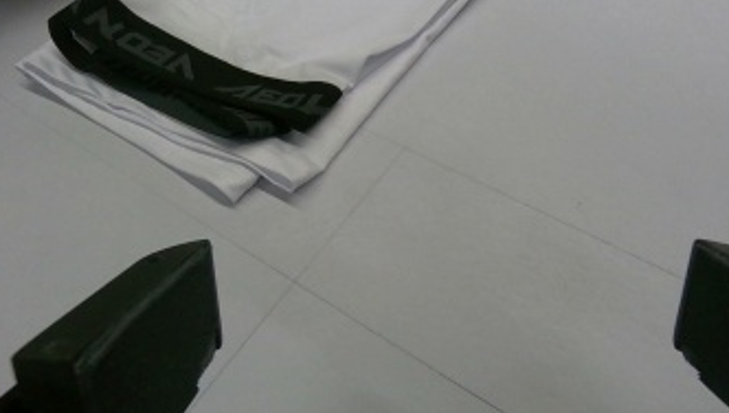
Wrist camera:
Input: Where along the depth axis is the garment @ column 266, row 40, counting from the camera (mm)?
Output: 301 millimeters
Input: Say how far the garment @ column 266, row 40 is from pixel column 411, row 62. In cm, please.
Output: 9.0 centimeters
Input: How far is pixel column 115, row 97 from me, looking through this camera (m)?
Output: 0.285 meters
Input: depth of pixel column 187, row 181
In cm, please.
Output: 25.5 centimeters
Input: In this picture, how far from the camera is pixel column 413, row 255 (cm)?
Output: 21.9 centimeters
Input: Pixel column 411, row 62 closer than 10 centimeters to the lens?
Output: no
